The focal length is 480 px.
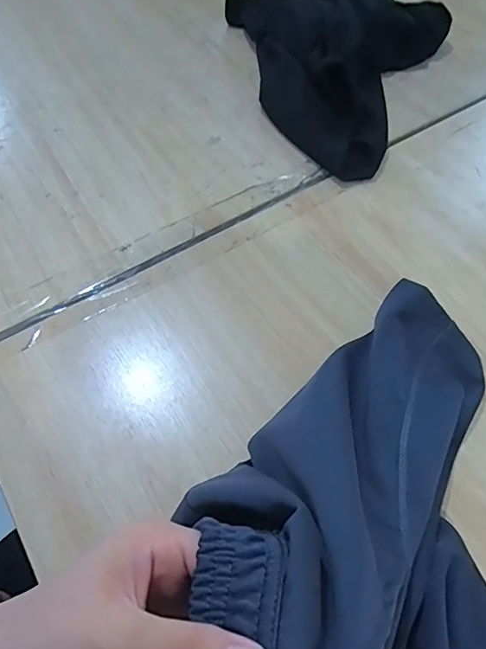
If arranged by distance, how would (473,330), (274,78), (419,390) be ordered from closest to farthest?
(419,390) → (473,330) → (274,78)

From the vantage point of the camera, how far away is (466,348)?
0.402 meters

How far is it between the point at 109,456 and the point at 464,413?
0.912ft

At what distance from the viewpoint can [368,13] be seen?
0.623 meters

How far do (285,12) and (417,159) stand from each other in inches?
9.95

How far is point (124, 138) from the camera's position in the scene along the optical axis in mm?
561

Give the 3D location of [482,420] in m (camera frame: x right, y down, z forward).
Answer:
(0.194, 0.077, 0.397)

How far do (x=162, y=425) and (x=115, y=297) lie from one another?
0.438ft

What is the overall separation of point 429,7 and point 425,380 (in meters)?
0.543

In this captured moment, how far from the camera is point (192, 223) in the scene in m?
0.493

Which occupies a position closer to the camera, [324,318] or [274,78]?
[324,318]

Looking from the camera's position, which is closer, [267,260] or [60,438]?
[60,438]

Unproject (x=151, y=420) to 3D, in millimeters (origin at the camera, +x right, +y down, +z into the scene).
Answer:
(-74, 77, 390)

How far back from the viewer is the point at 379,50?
1.957 ft

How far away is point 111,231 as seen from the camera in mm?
481

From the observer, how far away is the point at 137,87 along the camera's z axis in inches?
23.87

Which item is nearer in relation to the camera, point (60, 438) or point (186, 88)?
point (60, 438)

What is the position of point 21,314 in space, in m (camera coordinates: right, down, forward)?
(-0.202, -0.009, 0.434)

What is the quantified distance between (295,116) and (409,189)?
0.161 m

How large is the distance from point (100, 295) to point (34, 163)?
200 mm

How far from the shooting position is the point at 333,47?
579 mm

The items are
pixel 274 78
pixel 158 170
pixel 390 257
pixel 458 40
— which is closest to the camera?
pixel 390 257

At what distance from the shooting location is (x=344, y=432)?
0.346 meters
